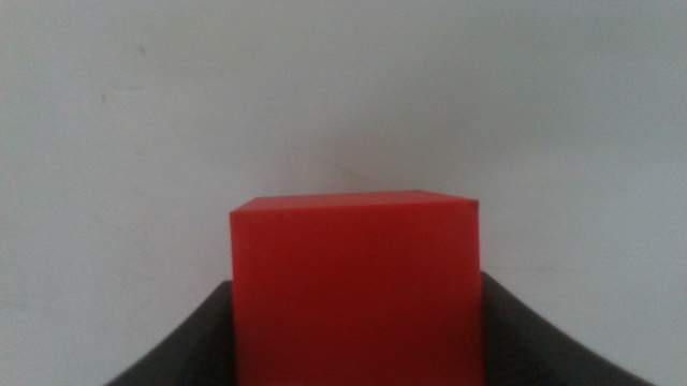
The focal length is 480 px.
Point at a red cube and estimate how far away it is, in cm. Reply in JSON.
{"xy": [359, 284], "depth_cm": 10.1}
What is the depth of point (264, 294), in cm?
10.0
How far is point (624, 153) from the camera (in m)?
0.174
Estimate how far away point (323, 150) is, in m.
0.166
